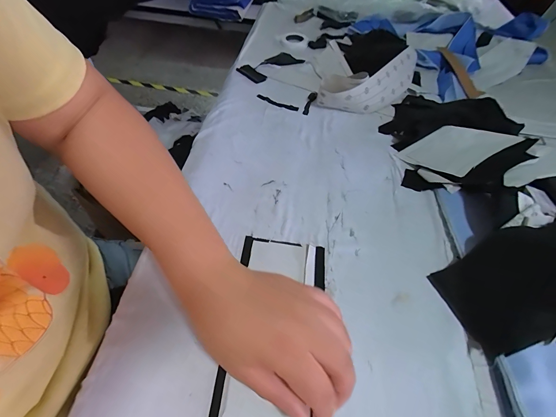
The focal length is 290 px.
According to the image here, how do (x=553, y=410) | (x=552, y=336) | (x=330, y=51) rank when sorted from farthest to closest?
(x=330, y=51) → (x=552, y=336) → (x=553, y=410)

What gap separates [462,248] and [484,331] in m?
0.09

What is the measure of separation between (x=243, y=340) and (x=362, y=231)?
0.657 ft

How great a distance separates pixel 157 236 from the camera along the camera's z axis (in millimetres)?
226

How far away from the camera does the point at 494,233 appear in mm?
299

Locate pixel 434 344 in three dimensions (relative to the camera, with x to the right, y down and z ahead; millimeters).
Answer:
(143, 125, 267)

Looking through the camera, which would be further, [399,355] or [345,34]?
[345,34]

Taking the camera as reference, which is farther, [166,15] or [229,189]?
[166,15]

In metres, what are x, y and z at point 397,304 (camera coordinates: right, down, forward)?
(0.120, 0.096, 0.292)

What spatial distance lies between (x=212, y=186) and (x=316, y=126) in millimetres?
199

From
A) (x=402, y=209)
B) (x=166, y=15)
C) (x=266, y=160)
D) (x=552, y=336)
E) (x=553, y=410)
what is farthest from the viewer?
(x=166, y=15)

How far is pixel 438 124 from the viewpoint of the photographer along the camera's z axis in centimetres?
41.7

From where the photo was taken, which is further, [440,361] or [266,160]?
[266,160]

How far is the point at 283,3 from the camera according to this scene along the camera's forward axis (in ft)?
2.67

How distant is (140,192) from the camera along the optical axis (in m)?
0.22

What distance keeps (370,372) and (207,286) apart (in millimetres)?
167

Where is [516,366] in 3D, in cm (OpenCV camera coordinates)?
(19.6, 13.0, 23.9)

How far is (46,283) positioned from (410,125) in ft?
1.51

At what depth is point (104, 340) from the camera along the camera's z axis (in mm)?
260

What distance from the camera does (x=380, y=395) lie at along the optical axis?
24.3 cm

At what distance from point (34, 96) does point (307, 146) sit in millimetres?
310

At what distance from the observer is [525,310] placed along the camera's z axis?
261 mm

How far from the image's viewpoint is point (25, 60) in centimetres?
19.7
